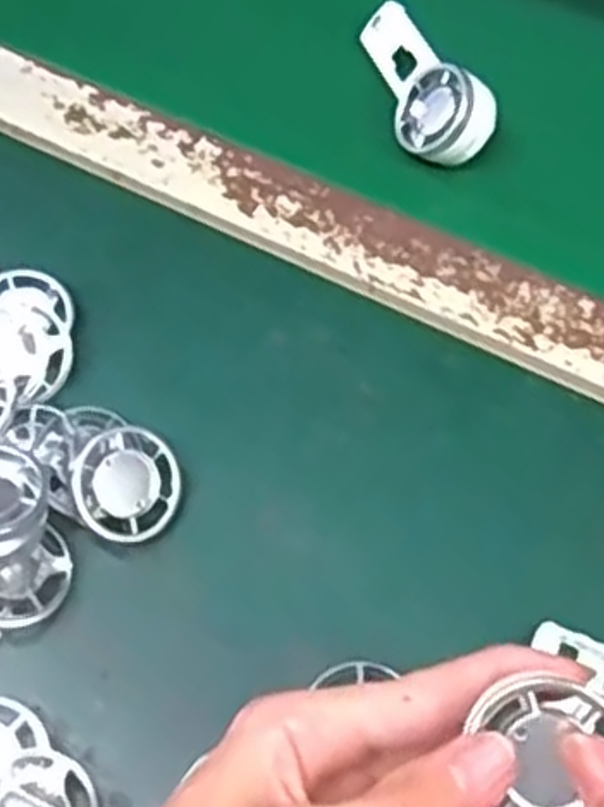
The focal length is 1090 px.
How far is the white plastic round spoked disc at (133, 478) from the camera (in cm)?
37.4
